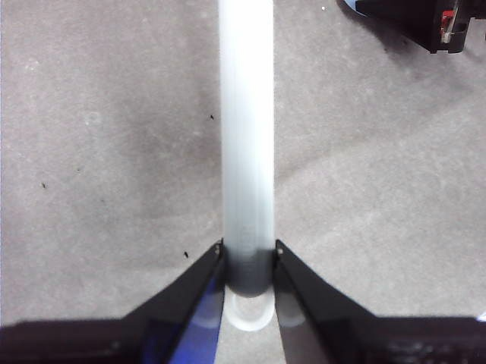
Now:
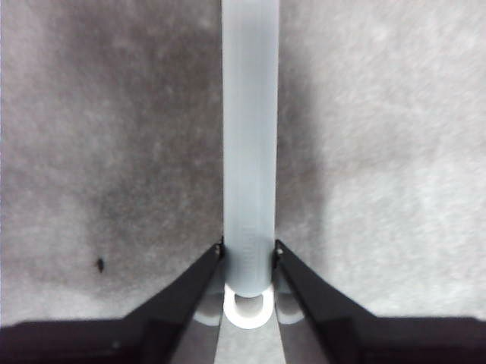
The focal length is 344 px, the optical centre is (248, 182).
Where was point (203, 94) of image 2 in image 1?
[206, 164]
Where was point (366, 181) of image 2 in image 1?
[299, 177]
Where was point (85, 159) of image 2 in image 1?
[164, 210]
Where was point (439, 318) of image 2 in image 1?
on the gripper
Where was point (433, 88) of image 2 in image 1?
[318, 120]
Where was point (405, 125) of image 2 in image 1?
[309, 143]
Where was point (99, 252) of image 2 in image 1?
[184, 249]
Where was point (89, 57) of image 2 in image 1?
[152, 166]
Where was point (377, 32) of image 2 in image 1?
[279, 105]
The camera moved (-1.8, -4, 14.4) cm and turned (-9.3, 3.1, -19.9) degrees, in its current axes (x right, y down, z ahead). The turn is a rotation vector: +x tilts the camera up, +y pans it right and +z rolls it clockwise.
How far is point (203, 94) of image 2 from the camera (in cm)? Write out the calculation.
Same point in image 1: (206, 164)
Lens distortion: small
Without the rotation = (206, 164) rotated by (9.3, -3.1, 19.9) degrees = (205, 91)
Shift in y = 91 − 94 = -3 px, too small to triangulate
Estimated depth ≈ 14.3 cm
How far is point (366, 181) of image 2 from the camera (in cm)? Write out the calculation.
Same point in image 1: (299, 177)
Lens distortion: small
Without the rotation = (299, 177) rotated by (9.3, -3.1, 19.9) degrees = (289, 137)
Shift in x = 289 − 366 = -77 px
Pixels from centre = 289 − 248 = 41 px
Depth = (focal length × move right − pixels from centre × move ahead) ÷ shift = (344 × (-1.8) − 41 × 14.4) ÷ (-77) = (-619.2 − 590.4) ÷ (-77) = -1209.6 ÷ (-77) = 15.7 cm
